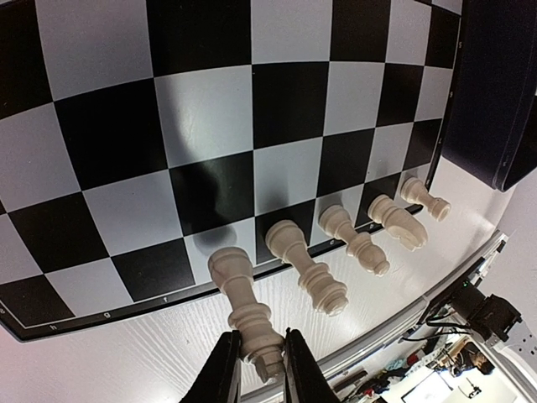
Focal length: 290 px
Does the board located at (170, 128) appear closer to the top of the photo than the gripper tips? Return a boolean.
True

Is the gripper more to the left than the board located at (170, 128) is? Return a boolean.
False

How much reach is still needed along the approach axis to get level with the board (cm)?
About 2.6 centimeters

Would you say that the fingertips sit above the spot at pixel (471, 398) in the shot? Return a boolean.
True

